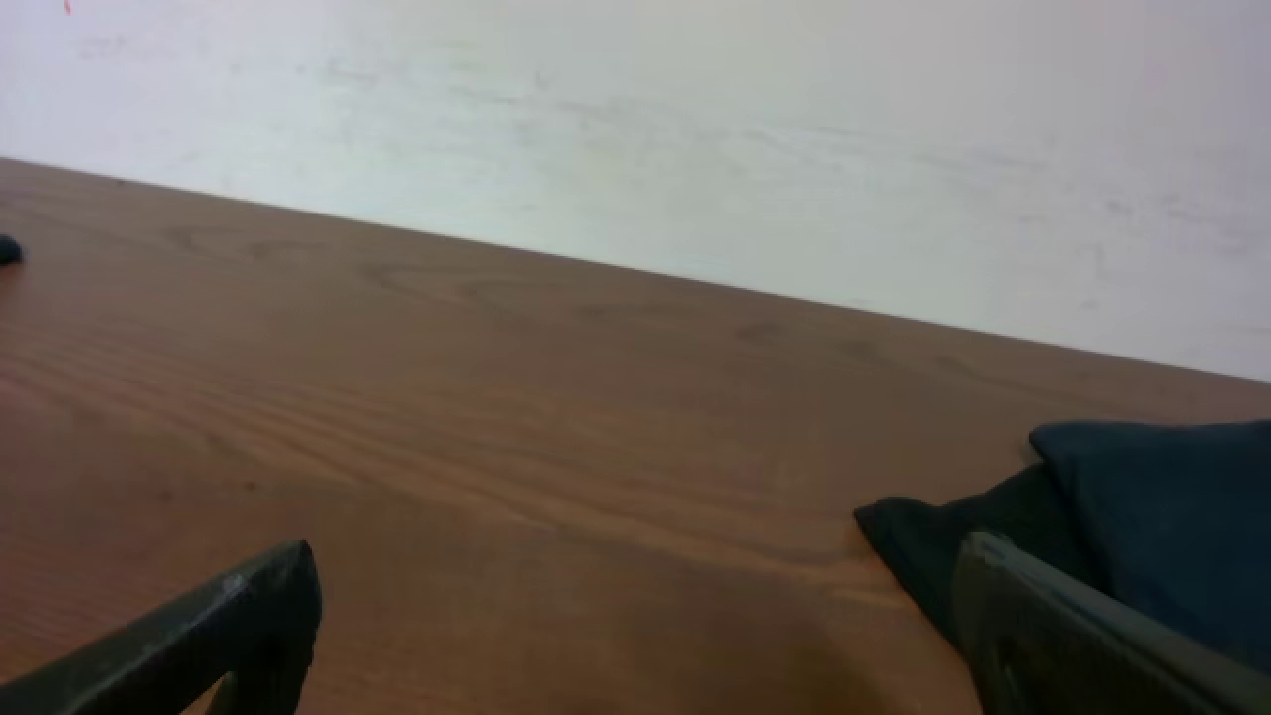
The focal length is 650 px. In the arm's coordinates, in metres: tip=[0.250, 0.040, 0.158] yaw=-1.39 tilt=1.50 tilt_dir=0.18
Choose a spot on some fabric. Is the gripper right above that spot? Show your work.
Fabric: at (1136, 509)
Where the gripper would land: below the image
Error right in the image ≈ 0.288 m
Error up in the image ≈ 0.202 m
Image right, in the arm's axes = (cos(yaw), sin(yaw)) = (cos(-1.39), sin(-1.39)) = (0.180, -0.984)
Image up, in the arm's axes = (-sin(yaw), cos(yaw)) = (0.984, 0.180)
Move = error right · image right + error up · image up = 0.288 · (0.180, -0.984) + 0.202 · (0.984, 0.180) = (0.251, -0.247) m
Target = tip + move = (0.250, 0.040) + (0.251, -0.247) = (0.501, -0.207) m
Length of the move = √(0.251² + (-0.247)²) = 0.352 m
Lined up (within 0.02 m)? 0.352 ≥ 0.02, so no
